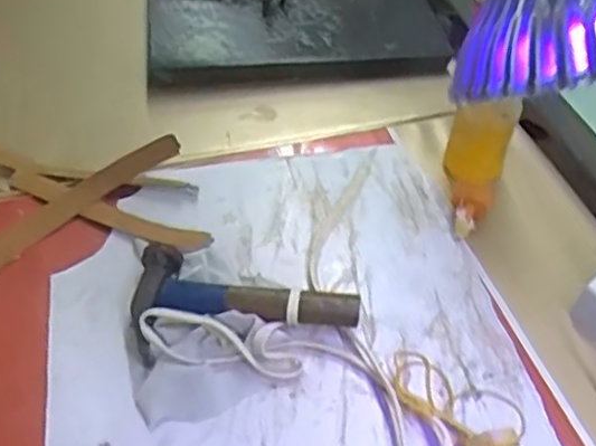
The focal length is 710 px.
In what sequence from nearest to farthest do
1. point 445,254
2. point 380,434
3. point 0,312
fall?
point 380,434 < point 0,312 < point 445,254

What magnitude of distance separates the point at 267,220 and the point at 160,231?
0.280 ft

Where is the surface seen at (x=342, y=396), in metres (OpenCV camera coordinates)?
(0.030, 0.116, 0.479)

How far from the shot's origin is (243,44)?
707mm

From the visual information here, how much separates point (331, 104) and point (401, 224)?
167 mm

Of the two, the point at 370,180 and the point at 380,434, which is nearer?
the point at 380,434

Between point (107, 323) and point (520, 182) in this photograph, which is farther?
point (520, 182)

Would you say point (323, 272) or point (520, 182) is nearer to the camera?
point (323, 272)

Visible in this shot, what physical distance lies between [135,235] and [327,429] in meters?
0.214

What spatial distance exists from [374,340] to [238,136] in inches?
9.85

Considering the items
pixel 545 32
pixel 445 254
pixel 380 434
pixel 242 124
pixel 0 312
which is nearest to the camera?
pixel 545 32

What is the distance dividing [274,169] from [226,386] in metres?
0.210

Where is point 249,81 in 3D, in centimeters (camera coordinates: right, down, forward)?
(-4.7, -13.9, 69.5)

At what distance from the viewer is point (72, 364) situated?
484 mm

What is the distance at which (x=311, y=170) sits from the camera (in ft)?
2.033

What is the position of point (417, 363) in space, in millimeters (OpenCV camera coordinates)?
(83, 98, 498)

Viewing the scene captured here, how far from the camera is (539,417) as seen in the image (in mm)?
474

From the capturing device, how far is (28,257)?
54.3 centimetres

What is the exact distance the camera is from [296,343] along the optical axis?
492 millimetres

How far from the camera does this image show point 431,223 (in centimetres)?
58.4

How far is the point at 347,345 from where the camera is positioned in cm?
49.7

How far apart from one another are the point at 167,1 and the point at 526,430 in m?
0.571

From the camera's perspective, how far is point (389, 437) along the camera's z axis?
458 millimetres
